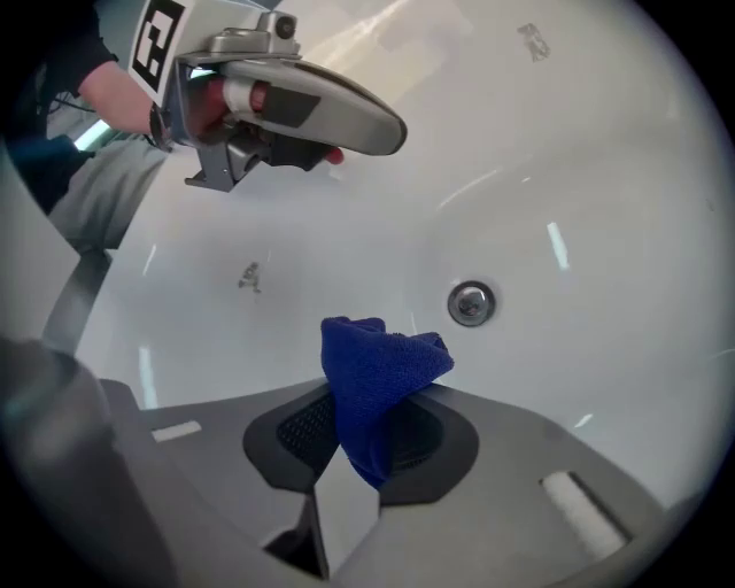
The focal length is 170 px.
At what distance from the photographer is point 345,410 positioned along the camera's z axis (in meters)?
0.078

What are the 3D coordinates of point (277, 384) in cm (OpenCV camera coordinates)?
(-10.5, 11.0, 17.9)

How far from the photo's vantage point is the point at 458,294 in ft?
0.784

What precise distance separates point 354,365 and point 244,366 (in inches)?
6.58

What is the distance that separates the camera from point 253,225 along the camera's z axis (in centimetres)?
19.5

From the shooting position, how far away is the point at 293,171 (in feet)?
0.647

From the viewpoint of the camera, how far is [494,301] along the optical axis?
0.213m

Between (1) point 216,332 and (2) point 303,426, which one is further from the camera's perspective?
(1) point 216,332

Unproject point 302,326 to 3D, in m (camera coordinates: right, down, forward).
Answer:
(-0.079, 0.044, 0.209)

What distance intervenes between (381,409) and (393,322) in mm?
181

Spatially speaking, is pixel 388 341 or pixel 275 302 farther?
pixel 275 302

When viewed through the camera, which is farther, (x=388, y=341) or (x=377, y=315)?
(x=377, y=315)

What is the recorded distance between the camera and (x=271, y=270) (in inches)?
8.01

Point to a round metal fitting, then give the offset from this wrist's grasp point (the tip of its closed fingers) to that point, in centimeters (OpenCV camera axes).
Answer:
(471, 302), offset (16.2, -3.8, 12.3)

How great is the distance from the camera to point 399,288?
0.851 feet

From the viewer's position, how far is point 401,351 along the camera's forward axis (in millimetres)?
81

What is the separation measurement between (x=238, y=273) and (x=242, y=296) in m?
0.029

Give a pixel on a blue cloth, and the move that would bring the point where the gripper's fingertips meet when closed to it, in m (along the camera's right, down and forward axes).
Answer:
(380, 362), offset (0.014, -0.020, -0.028)

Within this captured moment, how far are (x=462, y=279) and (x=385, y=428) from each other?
22.8 centimetres
